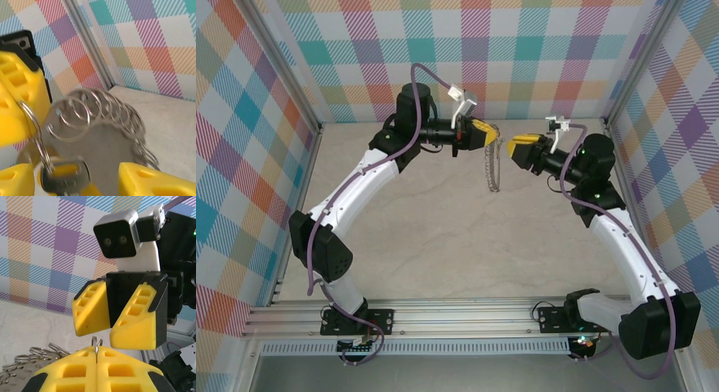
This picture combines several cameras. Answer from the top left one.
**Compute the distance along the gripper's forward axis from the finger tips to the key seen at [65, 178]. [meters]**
Along the gripper's pointing direction, the key seen at [65, 178] lies ahead of the fingertips by 0.008 m.

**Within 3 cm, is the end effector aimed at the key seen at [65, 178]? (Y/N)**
Y

